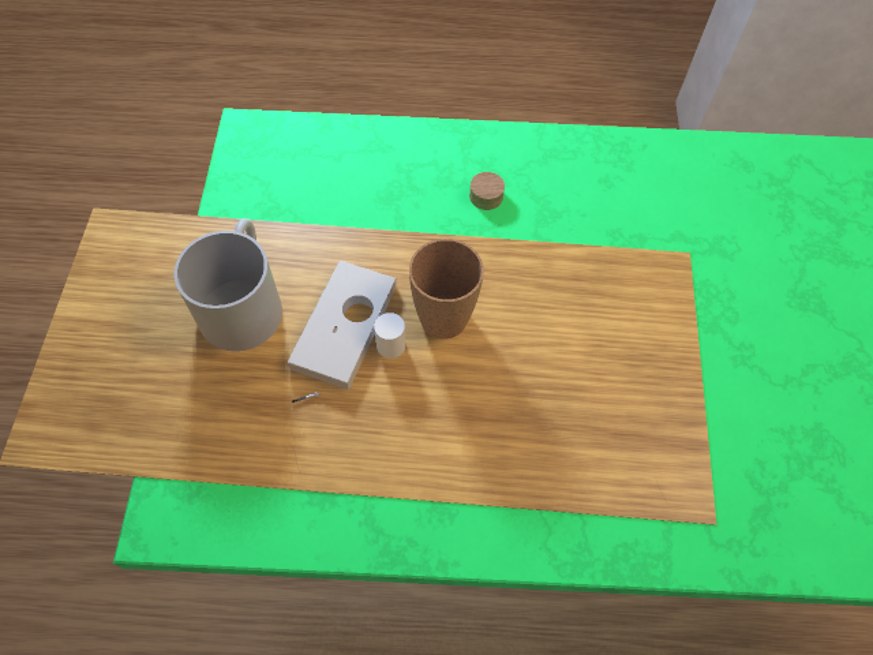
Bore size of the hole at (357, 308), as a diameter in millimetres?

32 mm.

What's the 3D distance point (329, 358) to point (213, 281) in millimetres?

154 mm.

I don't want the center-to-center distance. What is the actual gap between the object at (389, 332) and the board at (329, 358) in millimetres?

6 mm.

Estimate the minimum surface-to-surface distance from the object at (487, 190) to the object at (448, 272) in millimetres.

120 mm.

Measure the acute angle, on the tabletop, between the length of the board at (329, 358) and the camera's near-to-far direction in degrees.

18°.

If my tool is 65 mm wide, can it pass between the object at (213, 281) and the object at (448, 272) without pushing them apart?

Yes.

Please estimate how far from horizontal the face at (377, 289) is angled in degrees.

0°.

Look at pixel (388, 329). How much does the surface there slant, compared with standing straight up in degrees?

89°.

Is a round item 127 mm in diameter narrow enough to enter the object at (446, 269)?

No.

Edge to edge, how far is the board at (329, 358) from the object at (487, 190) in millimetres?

140 mm.

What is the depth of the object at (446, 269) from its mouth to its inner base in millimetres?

85 mm.

